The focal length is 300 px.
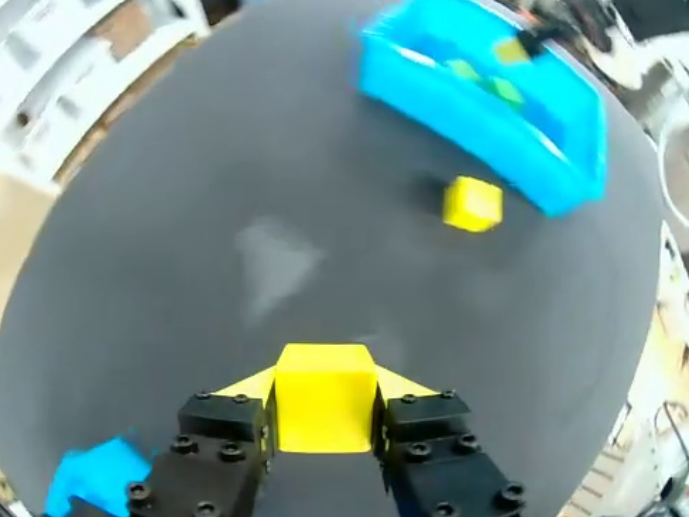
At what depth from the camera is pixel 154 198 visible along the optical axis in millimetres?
217

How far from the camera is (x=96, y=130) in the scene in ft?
3.074

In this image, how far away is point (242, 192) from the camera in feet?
0.736

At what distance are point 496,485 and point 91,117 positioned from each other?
5.106 ft

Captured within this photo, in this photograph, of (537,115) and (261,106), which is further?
(537,115)

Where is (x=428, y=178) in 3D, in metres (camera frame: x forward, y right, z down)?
(0.240, 0.072, -0.067)

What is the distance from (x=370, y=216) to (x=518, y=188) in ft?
0.493

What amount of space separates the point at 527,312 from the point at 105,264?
0.376 m

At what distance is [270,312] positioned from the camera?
0.208 meters

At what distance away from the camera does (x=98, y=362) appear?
7.21 inches

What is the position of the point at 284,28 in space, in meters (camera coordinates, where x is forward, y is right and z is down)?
(0.270, -0.066, -0.272)

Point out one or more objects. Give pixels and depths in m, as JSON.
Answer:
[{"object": "held cube", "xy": [324, 394], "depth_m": 0.092}]

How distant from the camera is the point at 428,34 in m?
0.275

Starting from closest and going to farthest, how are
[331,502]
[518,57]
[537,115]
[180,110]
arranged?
[518,57] → [331,502] → [180,110] → [537,115]

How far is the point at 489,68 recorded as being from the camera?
274 mm

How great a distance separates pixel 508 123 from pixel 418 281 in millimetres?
142

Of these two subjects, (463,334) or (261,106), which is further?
(261,106)

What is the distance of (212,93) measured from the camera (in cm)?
24.2
